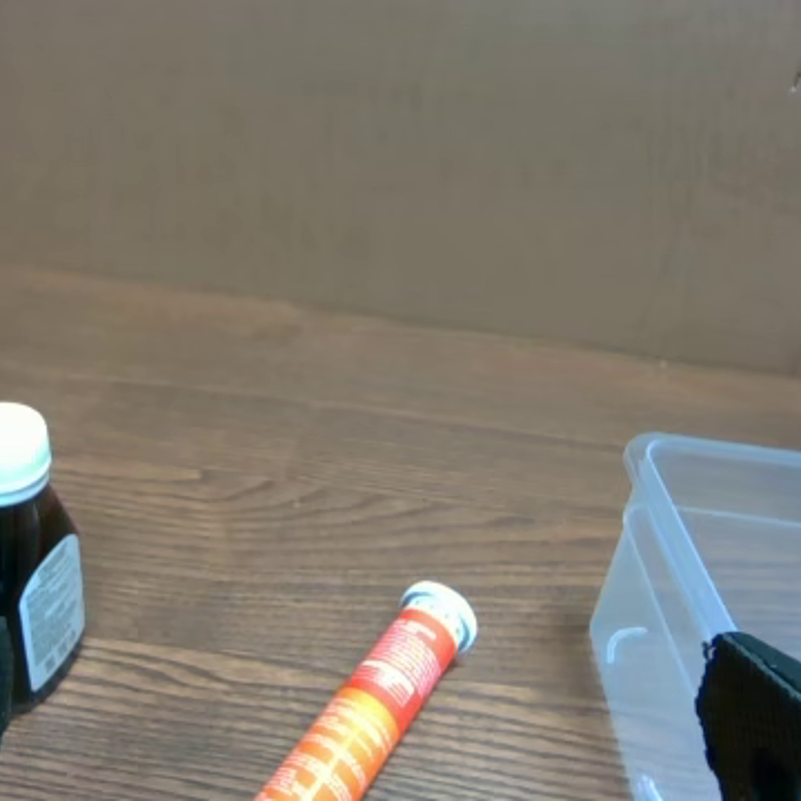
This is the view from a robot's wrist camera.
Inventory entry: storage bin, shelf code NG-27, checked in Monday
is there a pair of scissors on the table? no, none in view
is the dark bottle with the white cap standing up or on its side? standing upright
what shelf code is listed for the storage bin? The storage bin's shelf code is NG-27.
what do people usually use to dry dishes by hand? a dish towel
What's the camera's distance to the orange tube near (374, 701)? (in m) 0.25 m
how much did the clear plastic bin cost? can't tell from a photo
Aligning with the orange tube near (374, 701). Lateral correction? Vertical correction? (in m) Right 0.01 m, down 0.13 m
